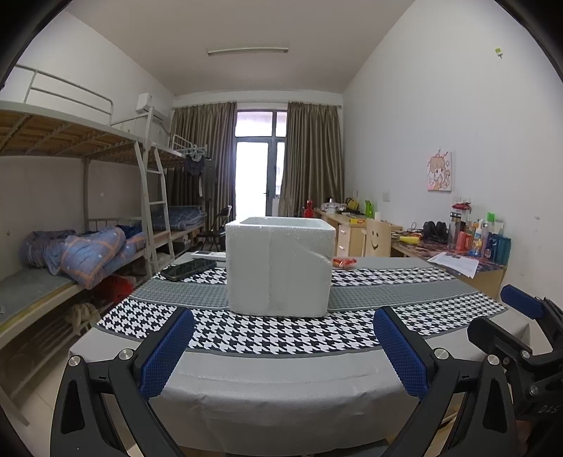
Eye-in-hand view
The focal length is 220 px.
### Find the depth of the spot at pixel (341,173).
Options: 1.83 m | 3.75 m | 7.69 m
3.75 m

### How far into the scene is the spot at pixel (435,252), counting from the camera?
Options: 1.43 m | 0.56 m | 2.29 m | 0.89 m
0.89 m

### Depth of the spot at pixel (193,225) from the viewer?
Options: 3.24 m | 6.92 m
3.24 m

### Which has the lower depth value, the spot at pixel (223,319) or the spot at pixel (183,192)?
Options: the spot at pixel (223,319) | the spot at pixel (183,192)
the spot at pixel (223,319)

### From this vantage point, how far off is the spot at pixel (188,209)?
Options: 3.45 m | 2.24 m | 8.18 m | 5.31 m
3.45 m

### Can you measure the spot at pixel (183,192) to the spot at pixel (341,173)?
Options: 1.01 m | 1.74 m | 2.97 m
2.97 m

